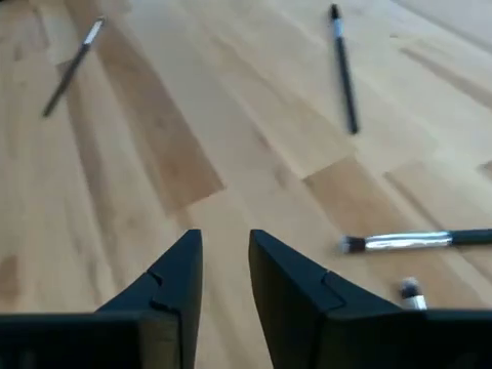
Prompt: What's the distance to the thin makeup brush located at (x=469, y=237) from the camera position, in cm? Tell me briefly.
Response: 16.9cm, roughly.

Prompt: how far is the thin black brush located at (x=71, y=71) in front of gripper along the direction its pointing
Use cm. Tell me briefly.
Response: Roughly 25.4cm.

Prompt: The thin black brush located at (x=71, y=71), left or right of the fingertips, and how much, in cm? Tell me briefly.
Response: 14.0cm to the left, roughly.

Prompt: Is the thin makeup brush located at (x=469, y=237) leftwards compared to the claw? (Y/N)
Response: N.

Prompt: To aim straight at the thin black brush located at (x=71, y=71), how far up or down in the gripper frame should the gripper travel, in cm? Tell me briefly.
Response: Estimate: 4.6cm up.

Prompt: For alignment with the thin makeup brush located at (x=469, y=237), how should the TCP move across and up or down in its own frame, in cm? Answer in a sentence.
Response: The gripper should go 13.0cm to the right and 3.0cm down.

